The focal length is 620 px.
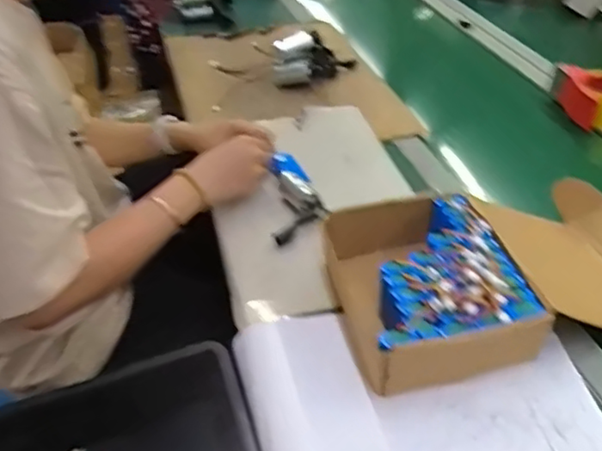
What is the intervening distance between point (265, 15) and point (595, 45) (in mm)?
849

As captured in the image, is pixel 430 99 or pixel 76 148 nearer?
pixel 76 148

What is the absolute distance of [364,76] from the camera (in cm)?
115.8

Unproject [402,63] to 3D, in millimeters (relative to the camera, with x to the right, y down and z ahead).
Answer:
(338, -538, 2010)

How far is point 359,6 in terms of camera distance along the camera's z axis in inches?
76.01

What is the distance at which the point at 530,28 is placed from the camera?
1.583 metres

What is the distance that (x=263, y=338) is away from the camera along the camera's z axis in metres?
0.643

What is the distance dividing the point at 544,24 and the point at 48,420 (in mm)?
1452

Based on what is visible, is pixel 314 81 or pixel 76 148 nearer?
pixel 76 148

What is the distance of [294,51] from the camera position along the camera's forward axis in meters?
1.128

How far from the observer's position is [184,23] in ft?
4.754

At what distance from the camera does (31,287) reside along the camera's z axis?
2.215 ft

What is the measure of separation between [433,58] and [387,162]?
3.745 feet

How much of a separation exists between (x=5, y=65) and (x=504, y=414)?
0.586 m

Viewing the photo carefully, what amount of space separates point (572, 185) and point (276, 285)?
1.349ft

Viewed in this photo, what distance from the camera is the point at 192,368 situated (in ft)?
2.288

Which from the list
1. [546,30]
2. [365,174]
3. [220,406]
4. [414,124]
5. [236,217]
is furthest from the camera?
[546,30]

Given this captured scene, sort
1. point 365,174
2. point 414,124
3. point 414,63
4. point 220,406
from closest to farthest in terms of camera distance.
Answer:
point 220,406, point 365,174, point 414,124, point 414,63

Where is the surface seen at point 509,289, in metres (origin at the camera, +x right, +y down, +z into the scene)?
(0.203, 0.062, 0.589)

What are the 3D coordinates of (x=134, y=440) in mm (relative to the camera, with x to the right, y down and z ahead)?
(-179, 233, 703)

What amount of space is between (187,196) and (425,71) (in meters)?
1.412

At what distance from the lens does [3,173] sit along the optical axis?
0.643 m

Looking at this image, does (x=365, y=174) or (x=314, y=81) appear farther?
(x=314, y=81)
